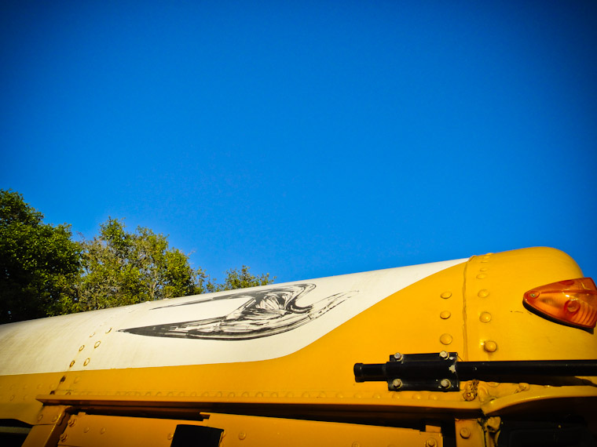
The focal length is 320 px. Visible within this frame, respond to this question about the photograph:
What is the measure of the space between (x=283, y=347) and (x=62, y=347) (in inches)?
101

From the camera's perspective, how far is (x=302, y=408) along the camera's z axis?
5.97 ft

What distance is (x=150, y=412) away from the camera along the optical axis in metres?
2.33

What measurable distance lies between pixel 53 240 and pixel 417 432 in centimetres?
2254

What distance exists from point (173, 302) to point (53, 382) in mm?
1192

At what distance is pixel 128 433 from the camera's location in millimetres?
2281

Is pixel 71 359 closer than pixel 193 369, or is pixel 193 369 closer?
pixel 193 369

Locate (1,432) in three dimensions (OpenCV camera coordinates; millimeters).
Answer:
(-2706, 1905, 2879)

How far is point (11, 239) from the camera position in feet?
54.1

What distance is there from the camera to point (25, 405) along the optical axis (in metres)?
2.79

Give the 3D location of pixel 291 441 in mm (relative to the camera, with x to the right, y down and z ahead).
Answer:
(-38, 1229, 1783)

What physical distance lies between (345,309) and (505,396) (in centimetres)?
105

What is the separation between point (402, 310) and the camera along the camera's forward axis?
1998mm

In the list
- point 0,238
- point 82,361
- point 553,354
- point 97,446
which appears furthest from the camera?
point 0,238

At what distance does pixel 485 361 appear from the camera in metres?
1.53

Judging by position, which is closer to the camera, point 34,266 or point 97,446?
point 97,446

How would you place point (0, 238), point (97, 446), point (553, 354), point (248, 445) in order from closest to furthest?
point (553, 354)
point (248, 445)
point (97, 446)
point (0, 238)

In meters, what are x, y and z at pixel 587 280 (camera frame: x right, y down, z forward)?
(1.52, 0.30, 1.67)

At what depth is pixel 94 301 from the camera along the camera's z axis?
1784 cm

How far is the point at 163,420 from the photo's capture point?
225 centimetres

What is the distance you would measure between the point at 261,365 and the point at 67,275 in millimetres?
21717

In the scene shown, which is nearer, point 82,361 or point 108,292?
point 82,361

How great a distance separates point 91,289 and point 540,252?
21.6 metres
